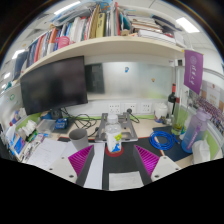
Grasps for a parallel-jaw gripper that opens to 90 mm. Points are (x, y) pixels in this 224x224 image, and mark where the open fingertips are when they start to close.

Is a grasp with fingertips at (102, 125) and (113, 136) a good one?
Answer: No

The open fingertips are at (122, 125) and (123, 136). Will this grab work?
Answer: No

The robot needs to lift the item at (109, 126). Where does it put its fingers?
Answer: [[103, 122], [122, 124]]

